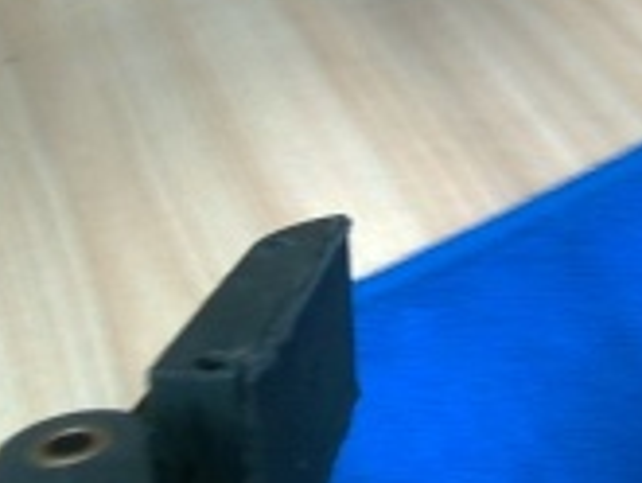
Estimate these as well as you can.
**Question:** In this picture, how far from the camera is point (441, 270)?
**Answer:** 0.172 m

**Question:** How far from the camera would you say point (145, 223) is?
**Answer:** 0.199 m

**Question:** closer one? point (422, 282) / point (145, 239)
**Answer:** Point (422, 282)

**Question:** Point (585, 262) to point (441, 270), how far?
**Answer:** 0.029 m

